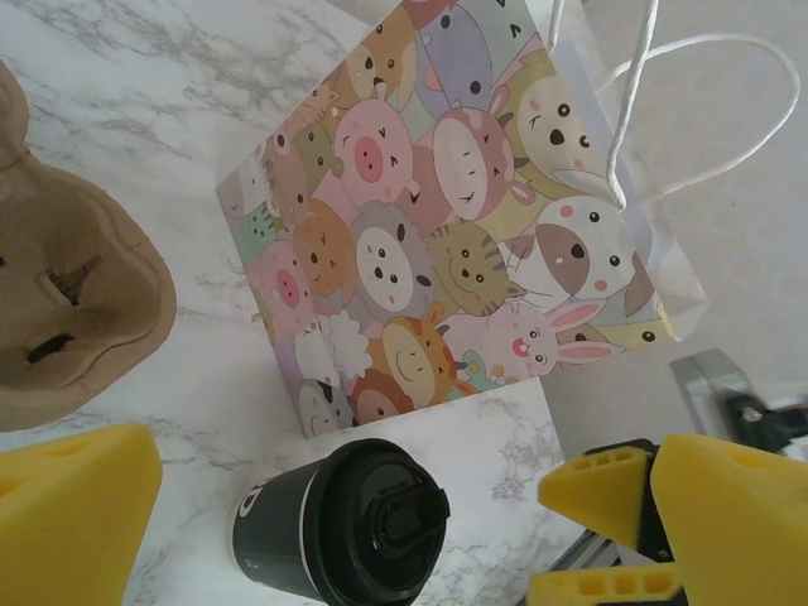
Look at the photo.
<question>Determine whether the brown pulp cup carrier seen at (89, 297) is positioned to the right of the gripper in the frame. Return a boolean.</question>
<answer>False</answer>
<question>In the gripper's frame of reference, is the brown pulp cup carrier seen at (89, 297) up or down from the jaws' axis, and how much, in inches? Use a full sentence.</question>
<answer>The up/down move of the end effector in its own frame that lines it up with the brown pulp cup carrier seen at (89, 297) is 2.0 inches down.</answer>
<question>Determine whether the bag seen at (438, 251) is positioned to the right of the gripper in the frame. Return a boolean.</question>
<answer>True</answer>
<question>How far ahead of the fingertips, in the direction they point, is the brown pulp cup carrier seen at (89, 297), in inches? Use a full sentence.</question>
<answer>Depth-wise, along the approach, the brown pulp cup carrier seen at (89, 297) lies in front of the fingers by 6.0 inches.</answer>
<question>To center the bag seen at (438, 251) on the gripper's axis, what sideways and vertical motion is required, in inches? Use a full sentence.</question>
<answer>To line the gripper up with the bag seen at (438, 251) in its own frame, it should move 0.6 inches right and 1.4 inches down.</answer>
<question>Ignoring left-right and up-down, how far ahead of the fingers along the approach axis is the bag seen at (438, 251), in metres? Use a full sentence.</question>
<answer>Along the gripper's pointing direction, the bag seen at (438, 251) lies ahead of the fingertips by 0.176 metres.</answer>
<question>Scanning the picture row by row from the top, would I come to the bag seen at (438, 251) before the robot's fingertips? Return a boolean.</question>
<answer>True.</answer>
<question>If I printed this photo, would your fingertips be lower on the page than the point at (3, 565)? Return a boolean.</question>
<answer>False.</answer>
